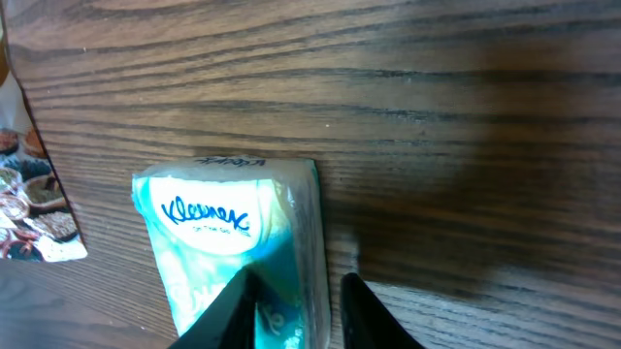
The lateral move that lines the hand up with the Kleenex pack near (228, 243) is 0.9in left.
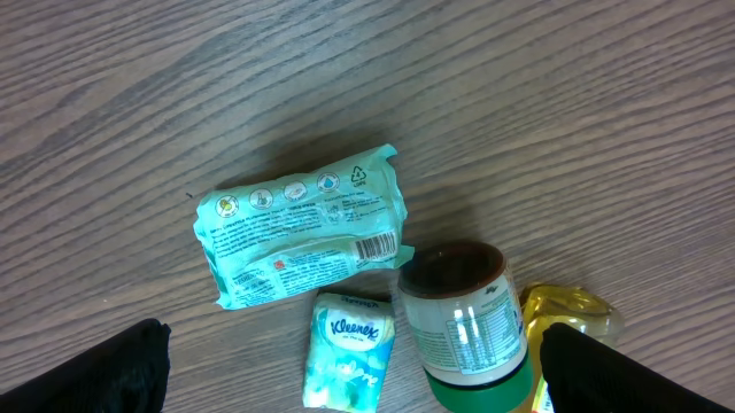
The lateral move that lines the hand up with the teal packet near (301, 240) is 1.5in left.
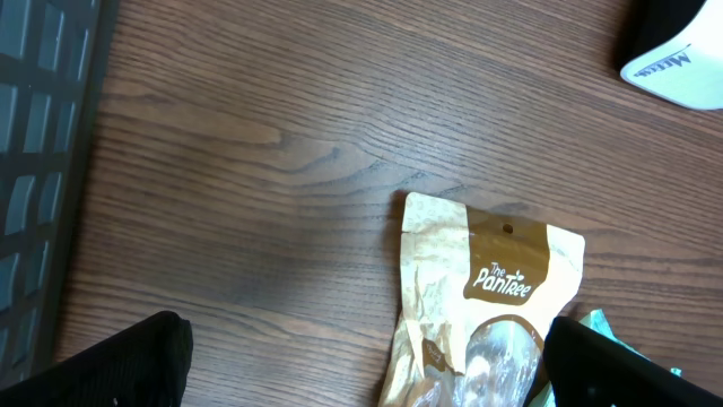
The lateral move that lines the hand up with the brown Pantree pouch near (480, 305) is 3.1in right.
